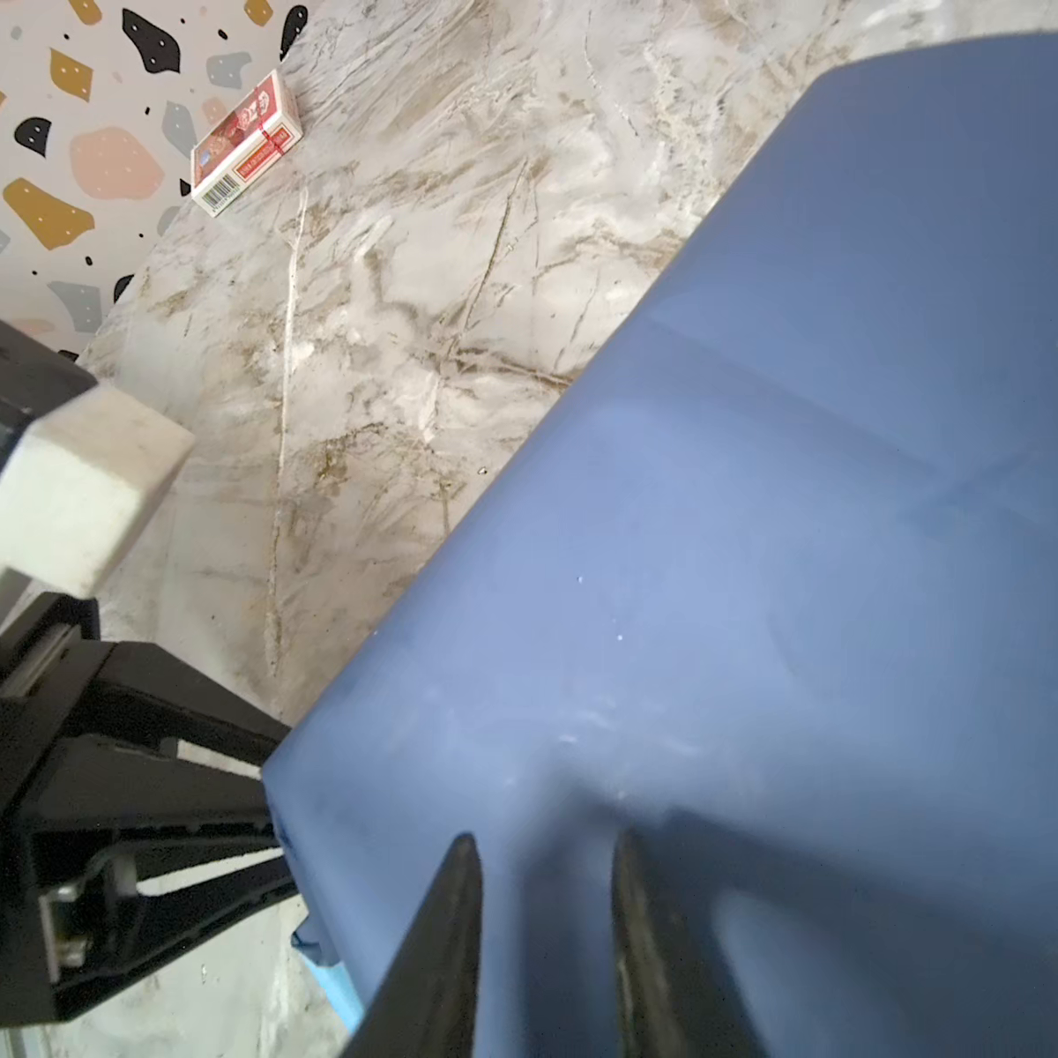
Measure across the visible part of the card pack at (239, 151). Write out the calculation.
Actual span ~ 9.6 cm
Edge pixels: (192, 199), (291, 100)
Span in pixels = sqrt((291 - 192)**2 + (199 - 100)**2) = 140 px
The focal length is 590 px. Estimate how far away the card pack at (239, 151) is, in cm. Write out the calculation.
Distance from the camera = focal length * actual span / span in pixels = 590 * 9.6 / 140 = 40.5 cm
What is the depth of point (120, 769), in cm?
13.3
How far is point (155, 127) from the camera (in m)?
0.49
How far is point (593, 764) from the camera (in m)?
0.10
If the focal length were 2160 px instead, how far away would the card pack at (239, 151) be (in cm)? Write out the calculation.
Distance from the camera = focal length * actual span / span in pixels = 2160 * 9.6 / 140 = 148.1 cm
